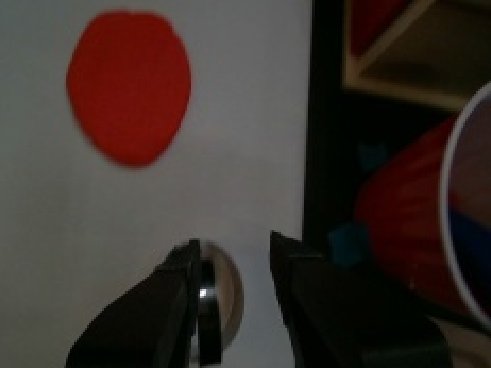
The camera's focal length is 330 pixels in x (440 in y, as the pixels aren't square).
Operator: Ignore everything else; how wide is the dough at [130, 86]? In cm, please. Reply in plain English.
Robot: I'd estimate 8.2 cm.
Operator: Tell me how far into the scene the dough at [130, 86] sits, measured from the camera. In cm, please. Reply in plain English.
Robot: 22.6 cm, roughly.
